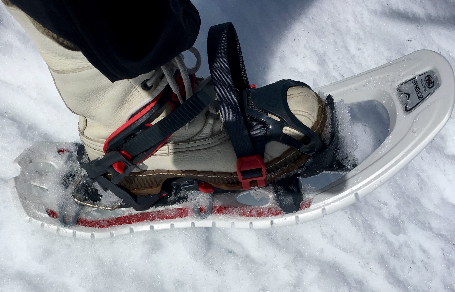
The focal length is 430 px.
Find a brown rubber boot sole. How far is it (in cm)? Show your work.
Location: (221, 177)
Edge pixels: (123, 186), (321, 134)
Apparent size = √((321 - 123)² + (186 - 134)²) = 205 px
Physical size ≈ 28.1 cm
Distance from the camera = focal length · physical size / apparent size = 430 · 28.1 / 205 = 58.9 cm
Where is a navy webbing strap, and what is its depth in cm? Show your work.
Location: (234, 103)
Edge pixels: (216, 25), (259, 185)
Apparent size = √((259 - 216)² + (185 - 25)²) = 166 px
Physical size ≈ 20.2 cm
Distance from the camera = focal length · physical size / apparent size = 430 · 20.2 / 166 = 52.3 cm
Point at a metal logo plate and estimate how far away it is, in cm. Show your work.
Location: (418, 89)
Edge pixels: (402, 103), (436, 74)
Apparent size = √((436 - 402)² + (103 - 74)²) = 45 px
Physical size ≈ 6.4 cm
Distance from the camera = focal length · physical size / apparent size = 430 · 6.4 / 45 = 61.2 cm
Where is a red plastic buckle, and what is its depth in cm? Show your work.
Location: (251, 166)
Edge pixels: (250, 156), (250, 187)
Apparent size = 187 - 156 = 31 px
Physical size ≈ 3.9 cm
Distance from the camera = focal length · physical size / apparent size = 430 · 3.9 / 31 = 54.1 cm
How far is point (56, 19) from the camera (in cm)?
37.7
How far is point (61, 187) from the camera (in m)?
0.691
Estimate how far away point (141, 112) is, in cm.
50.0
